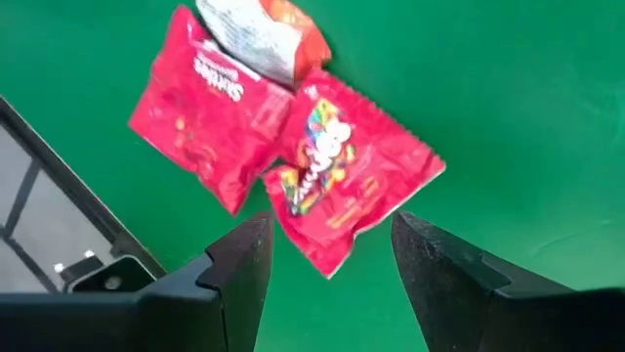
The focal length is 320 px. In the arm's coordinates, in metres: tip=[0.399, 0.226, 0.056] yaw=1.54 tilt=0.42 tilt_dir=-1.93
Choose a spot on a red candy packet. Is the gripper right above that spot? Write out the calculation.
Red candy packet: at (363, 164)
Going straight down, the gripper lands at: (369, 197)
Offset right in the image ≈ -0.003 m
Offset up in the image ≈ 0.015 m
Image right, in the arm's axes = (cos(yaw), sin(yaw)) = (cos(1.54), sin(1.54)) = (0.031, 1.000)
Image up, in the arm's axes = (-sin(yaw), cos(yaw)) = (-1.000, 0.031)
Move = offset right · image right + offset up · image up = -0.003 · (0.031, 1.000) + 0.015 · (-1.000, 0.031) = (-0.015, -0.003) m
Goal = tip + move = (0.399, 0.226) + (-0.015, -0.003) = (0.384, 0.223) m
Length of the move = √((-0.015)² + (-0.003)²) = 0.015 m
Lined up (within 0.02 m)? 0.015 < 0.02, so yes
